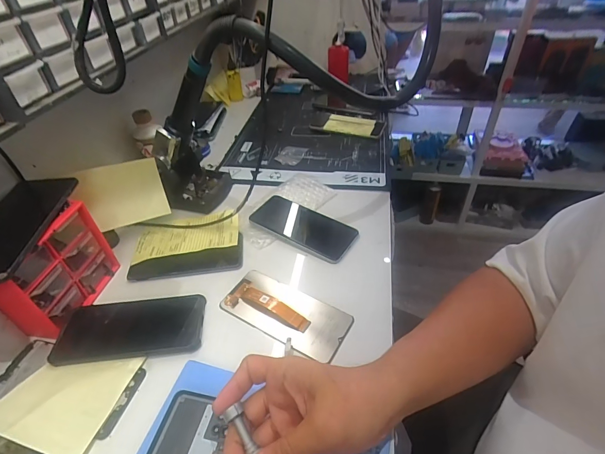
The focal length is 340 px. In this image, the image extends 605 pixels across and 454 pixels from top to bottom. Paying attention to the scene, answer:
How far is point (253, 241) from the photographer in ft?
1.697

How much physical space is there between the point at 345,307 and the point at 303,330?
60mm

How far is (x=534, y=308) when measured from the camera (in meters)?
0.364

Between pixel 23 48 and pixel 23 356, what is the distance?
1.095ft

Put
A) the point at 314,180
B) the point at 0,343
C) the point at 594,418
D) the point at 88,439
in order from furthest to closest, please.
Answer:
the point at 314,180 → the point at 0,343 → the point at 88,439 → the point at 594,418

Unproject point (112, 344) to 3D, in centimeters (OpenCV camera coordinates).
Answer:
(-22.1, 13.7, 40.0)

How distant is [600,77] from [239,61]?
141.0 centimetres

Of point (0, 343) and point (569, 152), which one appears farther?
point (569, 152)

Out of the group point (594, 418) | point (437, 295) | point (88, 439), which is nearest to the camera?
point (594, 418)

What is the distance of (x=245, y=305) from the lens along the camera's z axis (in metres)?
0.441

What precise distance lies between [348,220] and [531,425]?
1.089 ft

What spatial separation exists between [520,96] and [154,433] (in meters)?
1.525

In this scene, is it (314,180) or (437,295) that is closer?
(314,180)

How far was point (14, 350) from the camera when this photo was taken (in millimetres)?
396

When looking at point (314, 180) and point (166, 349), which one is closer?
point (166, 349)

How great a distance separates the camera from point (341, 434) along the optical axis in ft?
0.779

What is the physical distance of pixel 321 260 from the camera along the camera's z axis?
1.604 ft

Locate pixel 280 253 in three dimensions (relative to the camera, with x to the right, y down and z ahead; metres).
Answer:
(-0.033, 0.040, 0.512)

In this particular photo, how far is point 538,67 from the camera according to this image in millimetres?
1282

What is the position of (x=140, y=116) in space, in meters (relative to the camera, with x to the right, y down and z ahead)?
(-0.297, -0.203, 0.632)

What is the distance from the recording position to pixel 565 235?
1.111 feet

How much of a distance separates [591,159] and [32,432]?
1823 mm

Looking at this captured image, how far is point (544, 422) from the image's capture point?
0.305 metres
